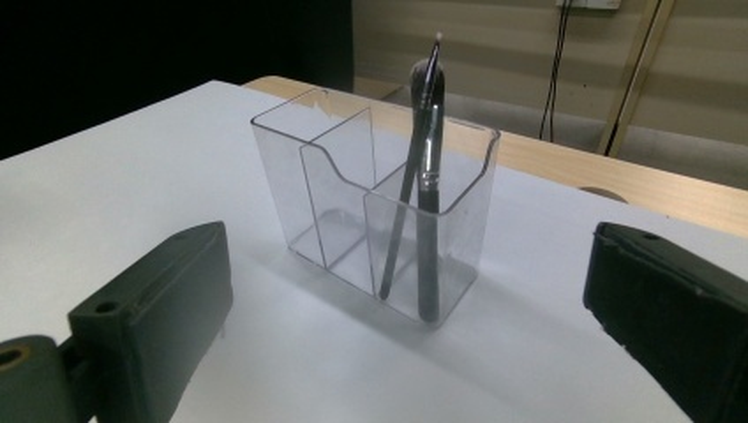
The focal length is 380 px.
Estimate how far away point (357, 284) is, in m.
0.241
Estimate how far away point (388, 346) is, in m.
0.211
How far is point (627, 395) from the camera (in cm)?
18.1
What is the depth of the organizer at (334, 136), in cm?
22.6
